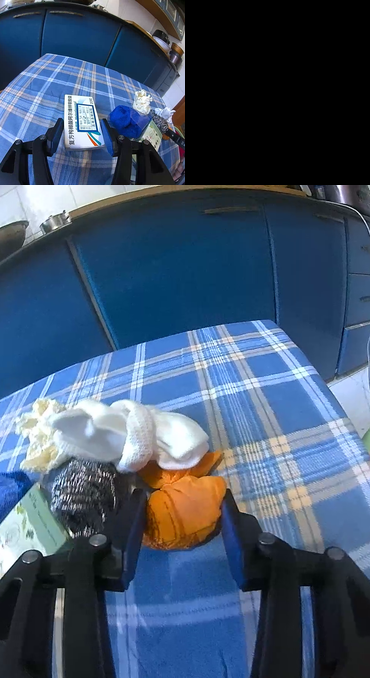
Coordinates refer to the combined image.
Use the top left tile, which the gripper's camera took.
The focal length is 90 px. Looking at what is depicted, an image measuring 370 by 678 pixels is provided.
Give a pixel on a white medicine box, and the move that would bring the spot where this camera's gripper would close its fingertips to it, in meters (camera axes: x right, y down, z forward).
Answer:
[80,121], offset (-0.001, -0.002, -0.011)

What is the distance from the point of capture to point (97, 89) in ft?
0.709

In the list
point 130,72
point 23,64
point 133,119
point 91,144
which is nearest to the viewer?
point 91,144

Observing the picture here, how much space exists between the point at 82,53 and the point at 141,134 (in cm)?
44.6

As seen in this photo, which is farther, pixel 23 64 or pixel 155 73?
pixel 155 73

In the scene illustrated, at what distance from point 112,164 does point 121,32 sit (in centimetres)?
54.2

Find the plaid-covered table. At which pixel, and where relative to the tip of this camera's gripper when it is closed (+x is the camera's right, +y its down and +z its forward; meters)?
(31, 91), offset (-0.111, -0.046, 0.020)

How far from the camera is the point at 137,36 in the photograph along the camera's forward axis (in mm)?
403

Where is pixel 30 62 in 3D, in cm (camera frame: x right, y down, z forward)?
(-33.1, -17.4, 37.2)

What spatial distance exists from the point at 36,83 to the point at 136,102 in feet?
0.812

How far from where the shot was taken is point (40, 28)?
27.5cm

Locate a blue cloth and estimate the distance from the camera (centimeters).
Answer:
(125, 121), 13.8 centimeters

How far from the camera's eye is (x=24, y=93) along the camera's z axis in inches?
5.43

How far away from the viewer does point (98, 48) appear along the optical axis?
0.441 metres

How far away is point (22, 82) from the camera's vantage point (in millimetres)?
155

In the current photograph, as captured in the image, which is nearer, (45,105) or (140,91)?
(45,105)

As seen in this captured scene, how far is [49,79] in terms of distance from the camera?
189 mm

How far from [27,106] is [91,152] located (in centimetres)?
13.2

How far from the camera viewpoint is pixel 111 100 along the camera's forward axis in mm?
203

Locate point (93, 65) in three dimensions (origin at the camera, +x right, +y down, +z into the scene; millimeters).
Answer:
(6, -99, 311)
